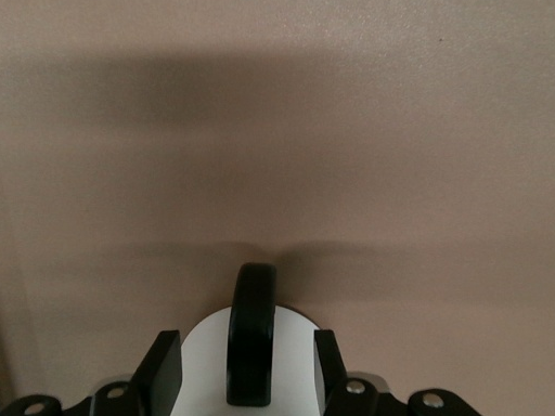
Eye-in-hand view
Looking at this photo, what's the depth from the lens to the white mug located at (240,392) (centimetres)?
15.0cm

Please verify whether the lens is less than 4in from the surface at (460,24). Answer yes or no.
no

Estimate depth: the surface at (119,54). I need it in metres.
0.179m

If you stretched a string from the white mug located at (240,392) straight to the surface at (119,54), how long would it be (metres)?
0.146m

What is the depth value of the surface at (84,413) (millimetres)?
114mm

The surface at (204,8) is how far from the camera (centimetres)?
17.2cm

